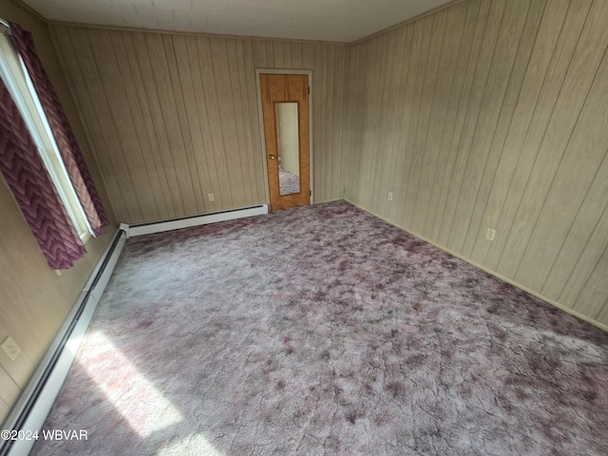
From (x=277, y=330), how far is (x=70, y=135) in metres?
2.63

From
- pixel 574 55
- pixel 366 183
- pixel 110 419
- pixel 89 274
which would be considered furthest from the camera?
pixel 366 183

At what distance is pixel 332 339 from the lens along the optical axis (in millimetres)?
1949

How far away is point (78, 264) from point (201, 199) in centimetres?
181

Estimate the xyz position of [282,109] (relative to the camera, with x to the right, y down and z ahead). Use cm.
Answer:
(-32, -179, 400)

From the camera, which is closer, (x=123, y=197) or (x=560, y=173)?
(x=560, y=173)

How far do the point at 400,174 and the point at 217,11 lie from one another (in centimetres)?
269

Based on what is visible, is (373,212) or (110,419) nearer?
(110,419)

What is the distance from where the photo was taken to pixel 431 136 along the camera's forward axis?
2.99m

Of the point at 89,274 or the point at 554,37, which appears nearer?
the point at 554,37

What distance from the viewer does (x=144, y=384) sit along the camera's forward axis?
1659mm

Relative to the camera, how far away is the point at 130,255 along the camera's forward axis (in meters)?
3.15

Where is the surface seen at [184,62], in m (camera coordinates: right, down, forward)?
(-1.46, -2.03, 3.25)

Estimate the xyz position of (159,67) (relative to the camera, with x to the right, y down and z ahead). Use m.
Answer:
(-1.73, -1.91, 3.16)

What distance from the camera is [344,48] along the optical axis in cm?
394

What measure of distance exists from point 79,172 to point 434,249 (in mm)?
3776

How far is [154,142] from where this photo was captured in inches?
134

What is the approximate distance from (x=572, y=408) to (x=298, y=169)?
385 centimetres

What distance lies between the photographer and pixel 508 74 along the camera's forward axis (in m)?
2.21

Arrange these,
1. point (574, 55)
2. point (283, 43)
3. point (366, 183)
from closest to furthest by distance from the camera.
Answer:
point (574, 55) < point (283, 43) < point (366, 183)

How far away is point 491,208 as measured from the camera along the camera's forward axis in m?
2.55

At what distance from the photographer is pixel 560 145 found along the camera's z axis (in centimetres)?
201

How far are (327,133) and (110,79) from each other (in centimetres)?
288
